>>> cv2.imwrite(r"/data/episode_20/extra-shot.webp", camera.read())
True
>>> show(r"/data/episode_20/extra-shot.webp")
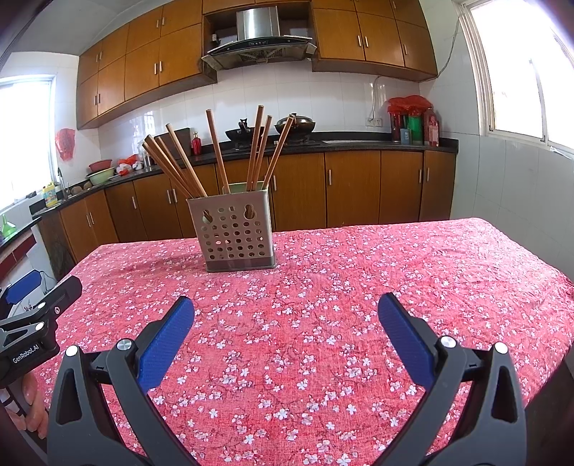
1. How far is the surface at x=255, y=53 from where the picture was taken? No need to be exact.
It's 1307 millimetres away.
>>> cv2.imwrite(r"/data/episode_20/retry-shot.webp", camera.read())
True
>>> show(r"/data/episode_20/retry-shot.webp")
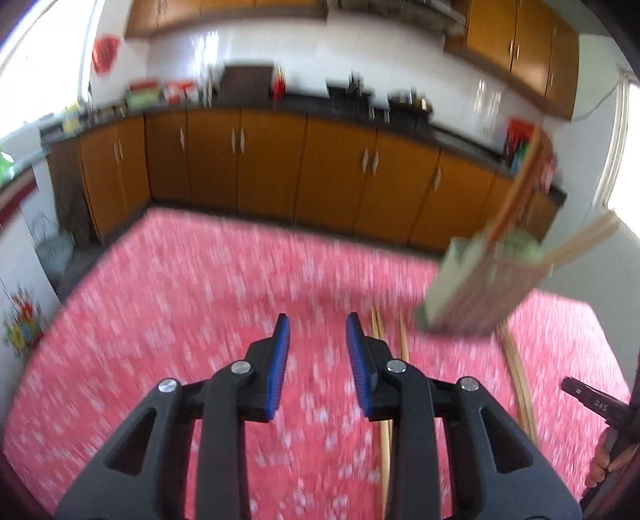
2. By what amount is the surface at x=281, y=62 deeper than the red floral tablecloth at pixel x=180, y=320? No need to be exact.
Roughly 1115 millimetres.
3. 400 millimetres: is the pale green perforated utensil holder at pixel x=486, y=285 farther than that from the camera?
No.
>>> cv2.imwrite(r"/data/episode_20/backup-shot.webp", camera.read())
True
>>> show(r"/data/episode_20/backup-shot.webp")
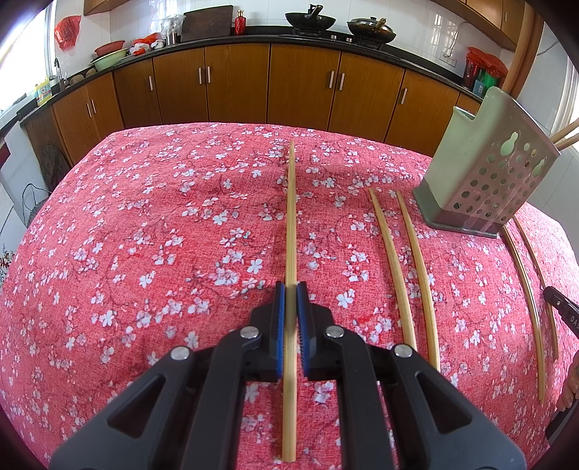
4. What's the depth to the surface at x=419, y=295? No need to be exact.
That's 131 millimetres.
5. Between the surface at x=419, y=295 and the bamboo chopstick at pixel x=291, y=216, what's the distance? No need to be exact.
My estimate is 108 millimetres.
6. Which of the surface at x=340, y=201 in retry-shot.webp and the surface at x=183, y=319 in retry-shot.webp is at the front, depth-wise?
The surface at x=183, y=319 in retry-shot.webp sits closer.
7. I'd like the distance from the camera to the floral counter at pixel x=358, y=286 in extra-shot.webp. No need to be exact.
I'd say 315 millimetres.
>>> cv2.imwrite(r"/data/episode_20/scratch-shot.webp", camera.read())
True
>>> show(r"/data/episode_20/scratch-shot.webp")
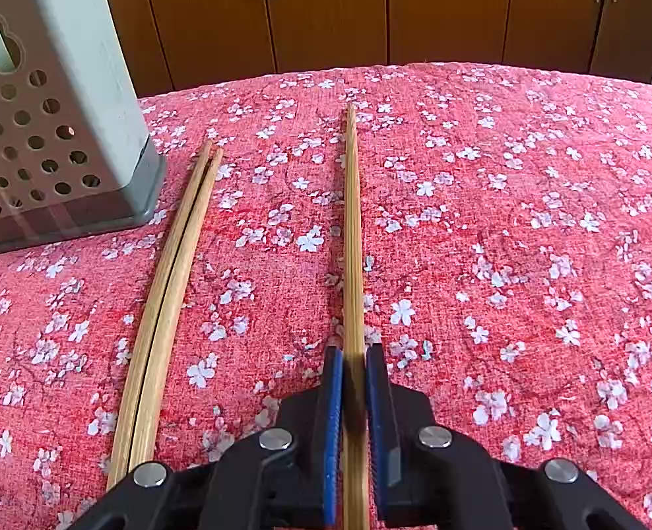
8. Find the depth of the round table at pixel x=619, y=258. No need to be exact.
It's roughly 144 millimetres from the lens.
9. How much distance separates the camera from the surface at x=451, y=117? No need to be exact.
It's about 219 millimetres away.
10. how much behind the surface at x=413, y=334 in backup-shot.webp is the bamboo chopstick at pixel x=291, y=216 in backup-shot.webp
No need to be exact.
Approximately 50 millimetres.
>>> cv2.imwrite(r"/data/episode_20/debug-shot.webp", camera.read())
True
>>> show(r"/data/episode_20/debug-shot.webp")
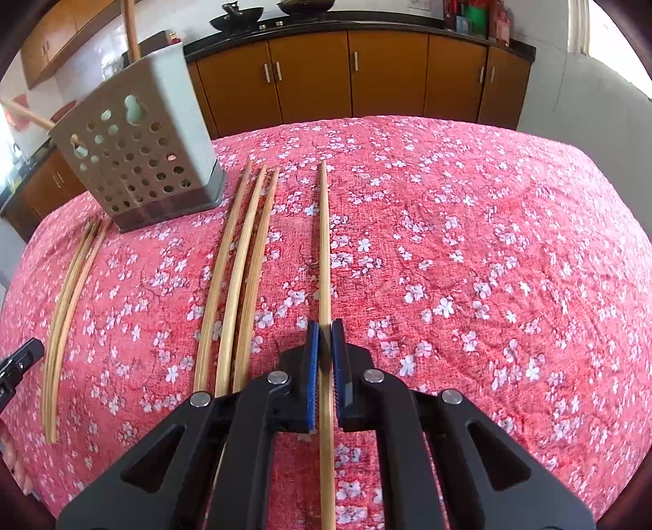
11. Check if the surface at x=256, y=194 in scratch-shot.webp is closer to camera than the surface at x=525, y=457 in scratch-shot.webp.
No.
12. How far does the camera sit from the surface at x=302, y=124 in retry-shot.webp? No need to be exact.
Close to 1151 millimetres.
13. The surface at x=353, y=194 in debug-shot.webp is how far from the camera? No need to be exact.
Close to 188 millimetres.
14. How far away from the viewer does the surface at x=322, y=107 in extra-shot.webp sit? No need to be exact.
It's 1749 millimetres away.
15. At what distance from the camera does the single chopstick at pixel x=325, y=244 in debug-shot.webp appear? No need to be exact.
157 millimetres from the camera.
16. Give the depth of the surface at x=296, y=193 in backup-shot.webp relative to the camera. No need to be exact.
Looks like 181 millimetres.
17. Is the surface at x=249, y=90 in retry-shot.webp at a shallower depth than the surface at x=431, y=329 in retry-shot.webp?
No.
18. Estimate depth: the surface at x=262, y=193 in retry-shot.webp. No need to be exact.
It's about 1426 millimetres away.
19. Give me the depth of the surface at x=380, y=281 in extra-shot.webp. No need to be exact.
Roughly 320 millimetres from the viewpoint.
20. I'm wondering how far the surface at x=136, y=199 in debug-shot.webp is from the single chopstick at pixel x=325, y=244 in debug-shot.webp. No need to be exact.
Roughly 175 millimetres.
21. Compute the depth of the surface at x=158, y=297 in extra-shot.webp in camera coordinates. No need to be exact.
About 314 millimetres.
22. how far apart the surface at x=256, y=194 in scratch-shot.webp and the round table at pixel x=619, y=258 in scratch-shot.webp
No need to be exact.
Around 169 millimetres.
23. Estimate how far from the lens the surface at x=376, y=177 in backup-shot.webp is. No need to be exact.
Approximately 206 millimetres.
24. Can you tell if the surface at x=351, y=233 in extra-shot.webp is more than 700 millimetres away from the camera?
No.
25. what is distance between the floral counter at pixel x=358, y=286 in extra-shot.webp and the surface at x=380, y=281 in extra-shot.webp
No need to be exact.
My estimate is 39 millimetres.
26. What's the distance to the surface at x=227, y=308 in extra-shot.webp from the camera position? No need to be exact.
291 millimetres from the camera.
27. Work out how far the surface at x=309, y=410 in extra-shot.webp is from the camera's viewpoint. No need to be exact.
I'd estimate 154 millimetres.
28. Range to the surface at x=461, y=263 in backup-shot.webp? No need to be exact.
It's roughly 149 millimetres from the lens.
